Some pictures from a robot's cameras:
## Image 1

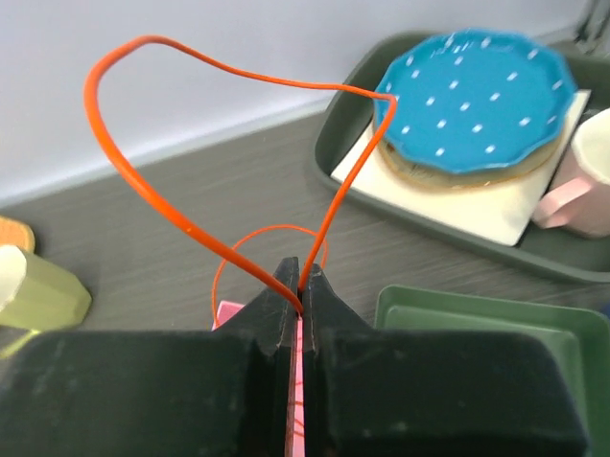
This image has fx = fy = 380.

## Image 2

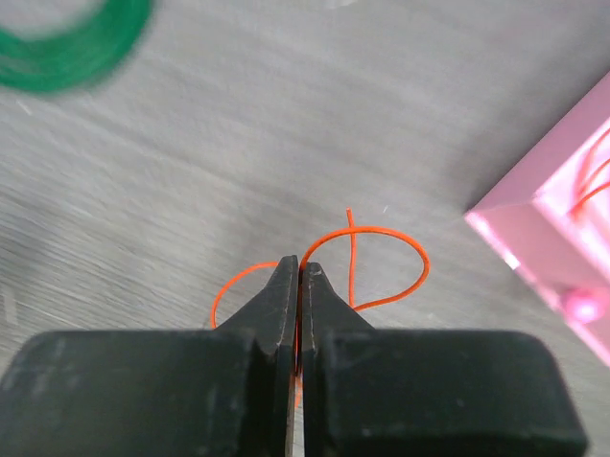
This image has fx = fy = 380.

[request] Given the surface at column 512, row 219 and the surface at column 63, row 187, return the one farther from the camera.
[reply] the surface at column 63, row 187
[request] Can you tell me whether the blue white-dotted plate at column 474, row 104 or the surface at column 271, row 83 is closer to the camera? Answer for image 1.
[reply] the blue white-dotted plate at column 474, row 104
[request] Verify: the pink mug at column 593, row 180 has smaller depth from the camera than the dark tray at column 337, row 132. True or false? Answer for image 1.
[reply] true
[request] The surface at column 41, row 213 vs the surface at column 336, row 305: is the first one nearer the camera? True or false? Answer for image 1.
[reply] false
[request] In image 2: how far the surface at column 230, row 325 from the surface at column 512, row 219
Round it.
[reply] 18 cm
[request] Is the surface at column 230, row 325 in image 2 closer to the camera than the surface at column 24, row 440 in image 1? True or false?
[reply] false
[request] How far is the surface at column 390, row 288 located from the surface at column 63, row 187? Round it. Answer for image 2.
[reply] 22 cm
